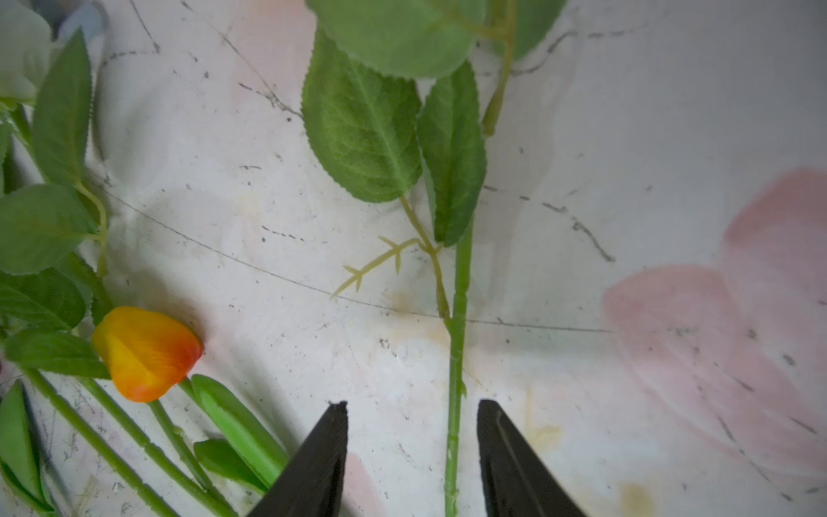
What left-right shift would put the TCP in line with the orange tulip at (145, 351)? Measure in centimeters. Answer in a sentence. Taken left-right from the claw, the orange tulip at (145, 351) is located 12.2 cm left.
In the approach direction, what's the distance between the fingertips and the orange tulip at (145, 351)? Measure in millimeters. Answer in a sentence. Only counting the approach direction, the orange tulip at (145, 351) is forward of the fingertip plane by 36 mm.
